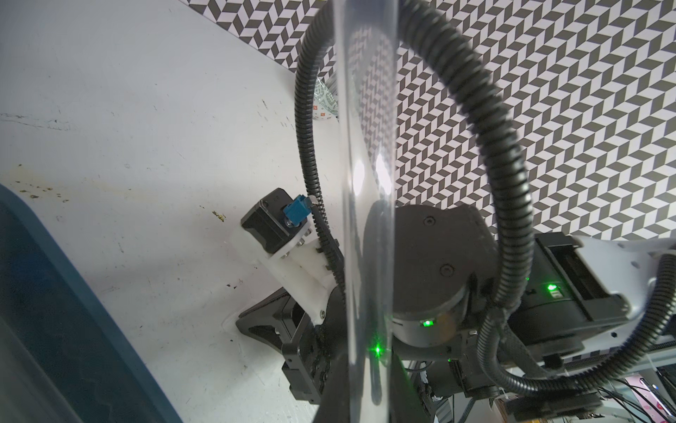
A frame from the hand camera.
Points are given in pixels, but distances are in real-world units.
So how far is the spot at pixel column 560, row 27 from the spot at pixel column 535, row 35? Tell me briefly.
Somewhere around 4.5 cm.
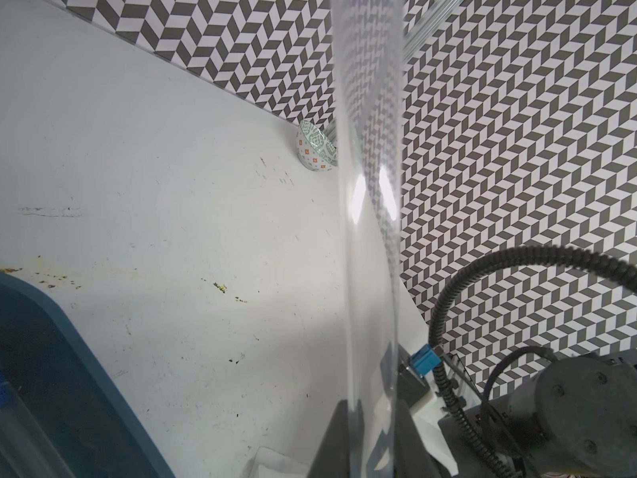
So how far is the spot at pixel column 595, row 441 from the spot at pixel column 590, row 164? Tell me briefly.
Somewhere around 63.2 cm.
